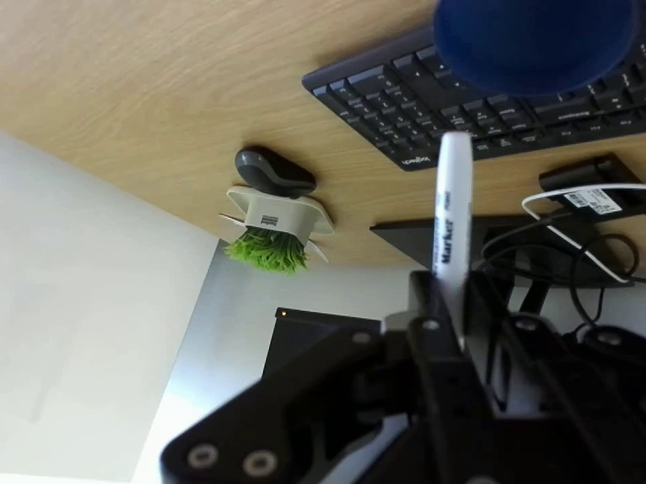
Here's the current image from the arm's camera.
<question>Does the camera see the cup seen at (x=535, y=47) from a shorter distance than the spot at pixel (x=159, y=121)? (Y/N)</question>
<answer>Y</answer>
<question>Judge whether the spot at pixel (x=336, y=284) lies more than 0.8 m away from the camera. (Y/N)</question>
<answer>Y</answer>
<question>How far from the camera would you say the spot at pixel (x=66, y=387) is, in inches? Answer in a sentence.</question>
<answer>In camera coordinates, the spot at pixel (x=66, y=387) has a depth of 36.9 in.</answer>
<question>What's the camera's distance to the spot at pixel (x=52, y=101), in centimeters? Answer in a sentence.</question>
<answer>The camera is separated from the spot at pixel (x=52, y=101) by 60.6 cm.</answer>
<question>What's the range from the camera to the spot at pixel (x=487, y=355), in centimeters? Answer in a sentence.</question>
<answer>The camera is separated from the spot at pixel (x=487, y=355) by 13.5 cm.</answer>
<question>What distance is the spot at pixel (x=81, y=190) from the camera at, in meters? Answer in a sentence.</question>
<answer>The spot at pixel (x=81, y=190) appears at a camera distance of 0.926 m.</answer>
